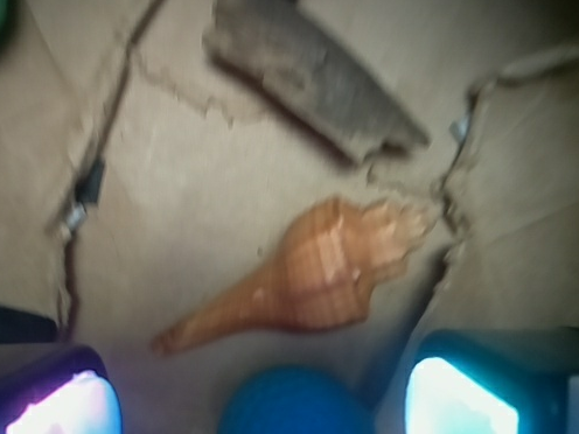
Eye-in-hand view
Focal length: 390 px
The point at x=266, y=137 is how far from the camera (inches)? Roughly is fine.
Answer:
4 inches.
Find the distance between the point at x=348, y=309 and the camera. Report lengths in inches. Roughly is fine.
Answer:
4 inches.
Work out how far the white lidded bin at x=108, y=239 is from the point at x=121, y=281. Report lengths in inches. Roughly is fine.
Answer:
I don't see a white lidded bin.
